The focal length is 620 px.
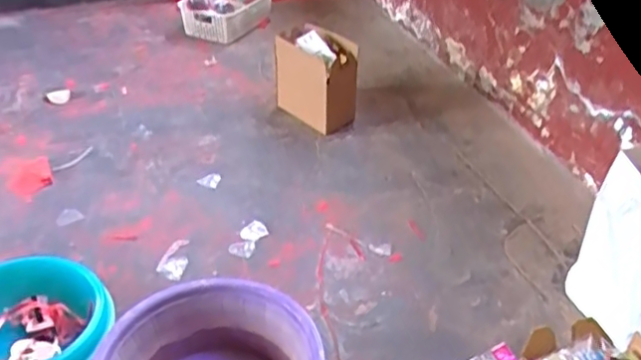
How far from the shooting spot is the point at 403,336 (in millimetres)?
980

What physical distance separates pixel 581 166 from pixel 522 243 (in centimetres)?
26.3

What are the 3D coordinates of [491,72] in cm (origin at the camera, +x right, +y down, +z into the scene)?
(41.3, -26.1, 150.8)

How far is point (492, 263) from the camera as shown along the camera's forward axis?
3.598ft

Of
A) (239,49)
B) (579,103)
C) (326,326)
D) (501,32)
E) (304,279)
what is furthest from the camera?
(239,49)

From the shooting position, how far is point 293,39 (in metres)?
1.388

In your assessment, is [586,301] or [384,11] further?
[384,11]

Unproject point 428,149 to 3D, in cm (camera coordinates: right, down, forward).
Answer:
(23.6, -6.6, 136.2)

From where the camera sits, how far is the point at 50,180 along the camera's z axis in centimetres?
131.9

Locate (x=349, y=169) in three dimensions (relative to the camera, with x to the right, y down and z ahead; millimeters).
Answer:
(60, -21, 1269)

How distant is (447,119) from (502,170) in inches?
8.56

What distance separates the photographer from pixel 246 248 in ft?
3.687

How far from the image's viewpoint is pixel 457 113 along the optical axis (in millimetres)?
1543

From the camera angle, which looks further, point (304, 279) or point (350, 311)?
point (304, 279)

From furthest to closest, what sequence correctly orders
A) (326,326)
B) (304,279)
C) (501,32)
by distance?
(501,32)
(304,279)
(326,326)

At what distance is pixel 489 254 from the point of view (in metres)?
1.113

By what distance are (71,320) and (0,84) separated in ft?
3.296

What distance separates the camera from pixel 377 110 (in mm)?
1474

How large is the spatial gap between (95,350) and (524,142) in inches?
39.85

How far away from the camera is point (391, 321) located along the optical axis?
100.0 cm

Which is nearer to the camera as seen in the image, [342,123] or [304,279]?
[304,279]

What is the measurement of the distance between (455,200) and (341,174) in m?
0.230

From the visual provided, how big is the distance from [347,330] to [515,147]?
67.6 centimetres
